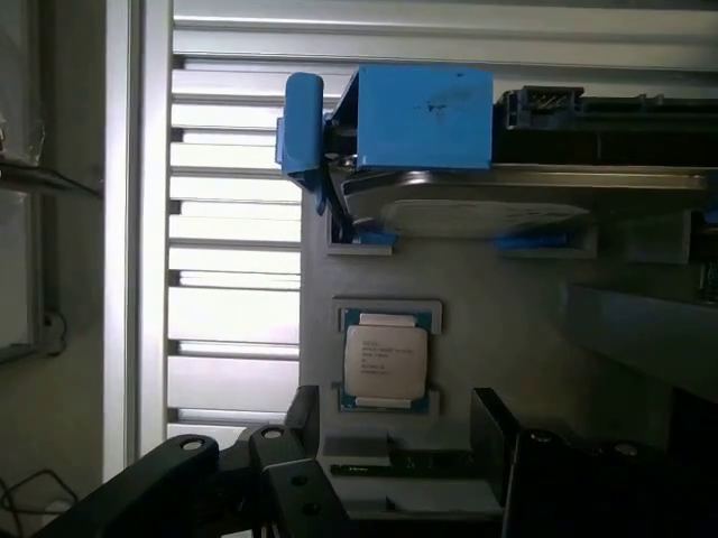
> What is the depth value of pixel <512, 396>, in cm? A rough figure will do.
24 centimeters from the camera.
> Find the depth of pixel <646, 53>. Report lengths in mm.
Close to 237 millimeters.
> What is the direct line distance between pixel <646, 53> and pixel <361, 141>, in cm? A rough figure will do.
It comes to 24 centimeters.
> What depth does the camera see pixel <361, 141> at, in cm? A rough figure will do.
It's about 8 centimeters away.
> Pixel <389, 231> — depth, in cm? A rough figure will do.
It's 21 centimeters away.
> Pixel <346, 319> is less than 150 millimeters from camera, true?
nope
